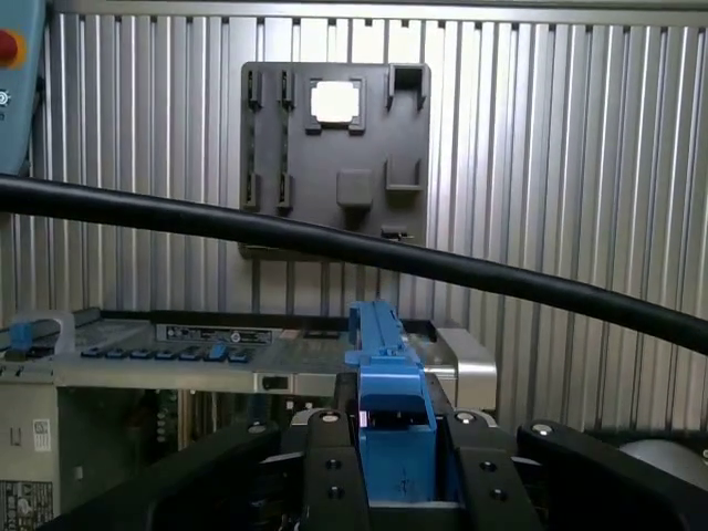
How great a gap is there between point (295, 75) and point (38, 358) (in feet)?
1.179

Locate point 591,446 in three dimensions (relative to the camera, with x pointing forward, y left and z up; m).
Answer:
(0.096, -0.053, -0.039)

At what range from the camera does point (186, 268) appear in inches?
19.45

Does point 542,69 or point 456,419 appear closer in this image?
point 456,419

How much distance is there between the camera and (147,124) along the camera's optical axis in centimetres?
48.4

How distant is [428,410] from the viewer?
0.116 m

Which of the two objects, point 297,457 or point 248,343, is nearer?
point 297,457

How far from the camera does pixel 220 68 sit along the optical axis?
477 millimetres

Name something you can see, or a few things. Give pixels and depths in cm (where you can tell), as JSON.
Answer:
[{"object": "dark strip label", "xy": [216, 334], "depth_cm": 48.4}, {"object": "disk", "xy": [376, 332]}]

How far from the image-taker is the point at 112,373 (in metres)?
0.332

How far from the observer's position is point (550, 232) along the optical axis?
19.05 inches

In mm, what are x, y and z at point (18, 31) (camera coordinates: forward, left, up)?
(446, 347, 247)

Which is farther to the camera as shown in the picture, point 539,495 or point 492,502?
point 539,495

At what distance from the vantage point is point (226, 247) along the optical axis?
492mm

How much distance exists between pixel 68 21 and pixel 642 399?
0.776 m

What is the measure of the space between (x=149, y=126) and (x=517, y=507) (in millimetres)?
524

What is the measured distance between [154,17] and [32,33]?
121 mm

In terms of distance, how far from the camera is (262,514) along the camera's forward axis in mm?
100
